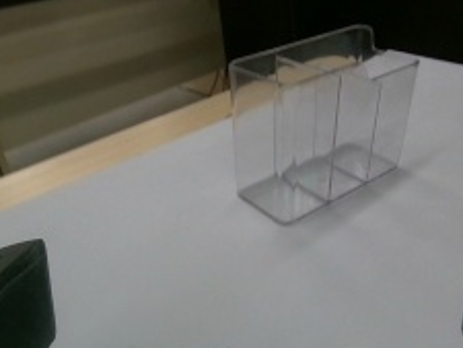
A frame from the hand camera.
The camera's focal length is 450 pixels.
**Question:** Do you know how wide the organizer at pixel (324, 87) is? Report lengths in centimetres.
**Answer:** I'd put it at 13.4 cm.

**Question:** the depth at the organizer at pixel (324, 87)? Report lengths in centimetres.
**Answer:** Roughly 26.5 cm.

